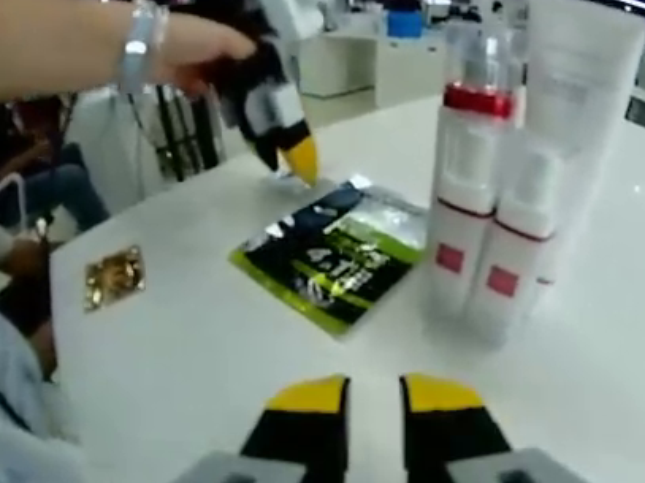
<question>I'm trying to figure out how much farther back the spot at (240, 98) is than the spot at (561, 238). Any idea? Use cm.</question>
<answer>roughly 11.4 centimetres</answer>
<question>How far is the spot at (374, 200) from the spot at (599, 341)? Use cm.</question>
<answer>roughly 23.3 centimetres</answer>
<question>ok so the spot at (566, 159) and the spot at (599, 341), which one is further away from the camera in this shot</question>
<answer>the spot at (599, 341)</answer>
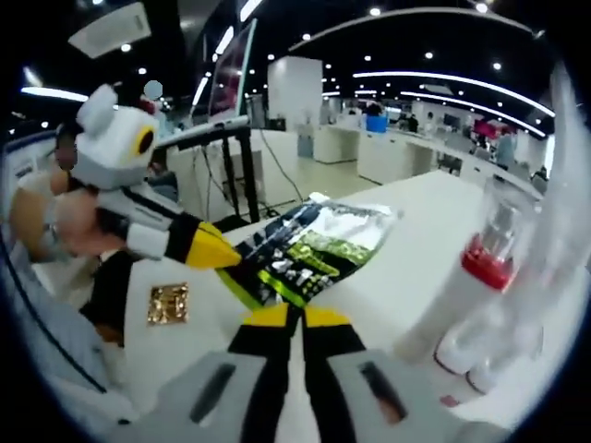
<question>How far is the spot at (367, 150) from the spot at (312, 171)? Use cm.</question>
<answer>roughly 95.0 centimetres</answer>
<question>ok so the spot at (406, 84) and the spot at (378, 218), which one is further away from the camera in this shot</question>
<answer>the spot at (406, 84)</answer>
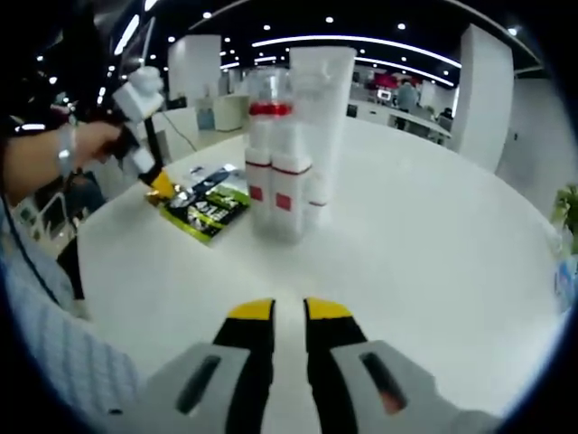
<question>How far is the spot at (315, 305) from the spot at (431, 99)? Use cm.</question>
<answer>roughly 540.4 centimetres</answer>
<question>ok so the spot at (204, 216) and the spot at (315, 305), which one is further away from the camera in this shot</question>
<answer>the spot at (204, 216)</answer>
